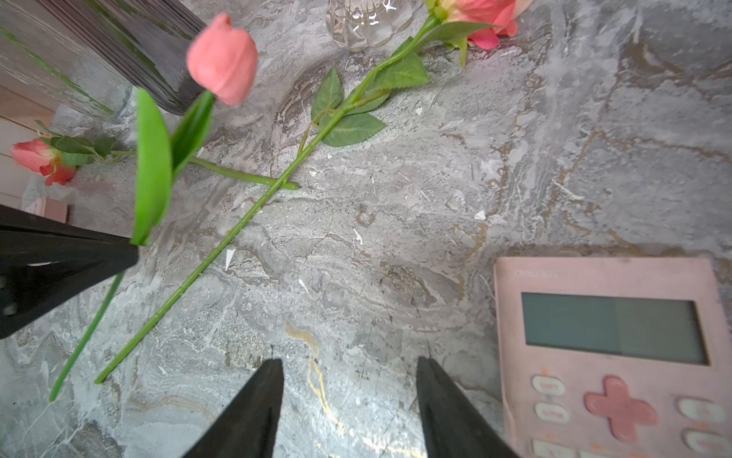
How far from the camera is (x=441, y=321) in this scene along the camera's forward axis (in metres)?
0.156

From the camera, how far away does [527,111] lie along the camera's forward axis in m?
0.166

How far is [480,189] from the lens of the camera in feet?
0.544

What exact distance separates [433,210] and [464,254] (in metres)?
0.033

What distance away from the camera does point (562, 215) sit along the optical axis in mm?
145

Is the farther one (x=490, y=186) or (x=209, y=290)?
(x=209, y=290)

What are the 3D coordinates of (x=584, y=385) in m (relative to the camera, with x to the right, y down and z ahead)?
(0.103, 0.066, 0.113)

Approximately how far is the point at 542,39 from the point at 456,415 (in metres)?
0.221

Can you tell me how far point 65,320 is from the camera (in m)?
0.321

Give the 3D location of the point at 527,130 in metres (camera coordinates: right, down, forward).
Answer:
(0.113, -0.057, 0.163)

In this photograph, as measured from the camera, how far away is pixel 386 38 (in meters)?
0.226

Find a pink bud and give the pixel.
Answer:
[222,59]

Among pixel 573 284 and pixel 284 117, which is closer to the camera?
pixel 573 284

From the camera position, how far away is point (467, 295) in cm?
15.4

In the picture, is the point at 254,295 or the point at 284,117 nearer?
the point at 254,295

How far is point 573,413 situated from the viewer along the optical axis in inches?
4.41

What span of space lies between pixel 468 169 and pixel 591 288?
88 mm

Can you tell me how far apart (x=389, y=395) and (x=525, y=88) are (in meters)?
0.205

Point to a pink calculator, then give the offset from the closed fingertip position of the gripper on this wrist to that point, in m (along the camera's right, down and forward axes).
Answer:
(610,356), offset (0.113, 0.003, 0.017)
